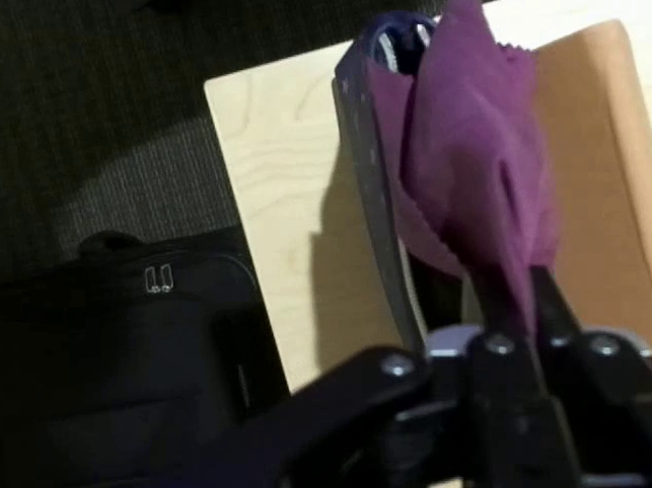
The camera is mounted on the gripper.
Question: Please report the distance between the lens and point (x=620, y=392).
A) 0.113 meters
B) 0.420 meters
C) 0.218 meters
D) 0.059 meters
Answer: A

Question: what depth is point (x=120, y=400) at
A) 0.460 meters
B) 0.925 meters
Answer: B

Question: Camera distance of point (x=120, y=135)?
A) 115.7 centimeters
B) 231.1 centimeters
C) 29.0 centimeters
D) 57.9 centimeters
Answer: A

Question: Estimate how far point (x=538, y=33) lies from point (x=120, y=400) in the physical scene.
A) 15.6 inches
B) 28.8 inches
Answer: B

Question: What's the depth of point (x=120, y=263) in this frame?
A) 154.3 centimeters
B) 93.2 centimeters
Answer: B

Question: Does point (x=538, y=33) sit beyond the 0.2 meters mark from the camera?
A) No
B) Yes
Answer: B

